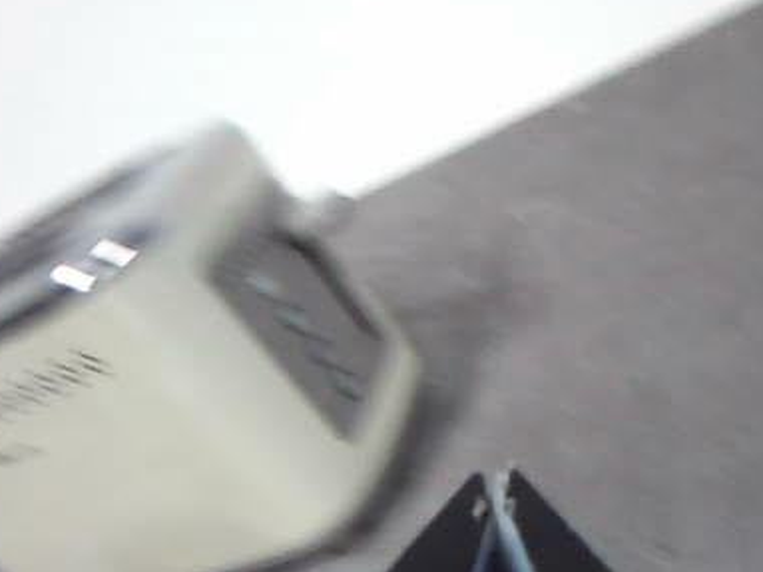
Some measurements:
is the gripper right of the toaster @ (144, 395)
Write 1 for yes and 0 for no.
1
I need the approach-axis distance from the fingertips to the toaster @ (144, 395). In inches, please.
9.1 inches
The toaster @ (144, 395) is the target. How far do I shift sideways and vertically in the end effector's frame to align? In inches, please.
left: 5.7 inches, then down: 3.6 inches
